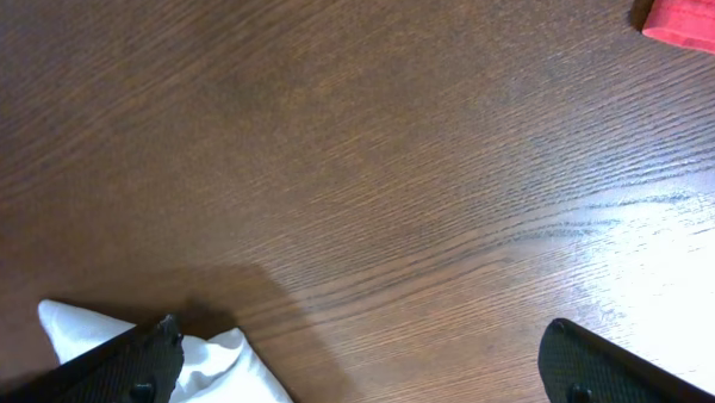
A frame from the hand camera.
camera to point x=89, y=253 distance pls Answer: 27.1 centimetres
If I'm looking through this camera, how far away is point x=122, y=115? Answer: 23.4 centimetres
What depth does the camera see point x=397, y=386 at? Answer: 26.8 centimetres
